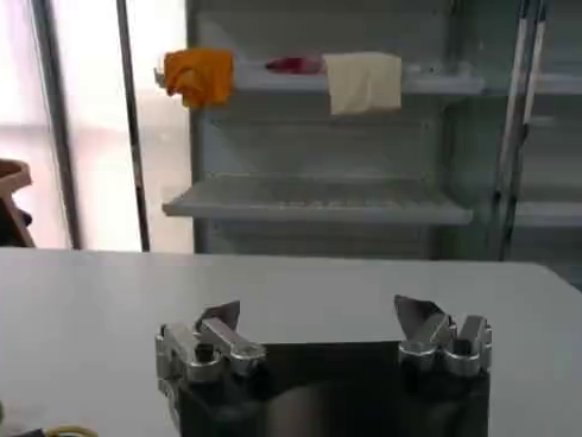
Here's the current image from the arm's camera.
width of the fabric at (x=362, y=73) (mm)? Digits only.
190
For this image, determine the depth of the fabric at (x=362, y=73). (in mm) Digits only.
1044
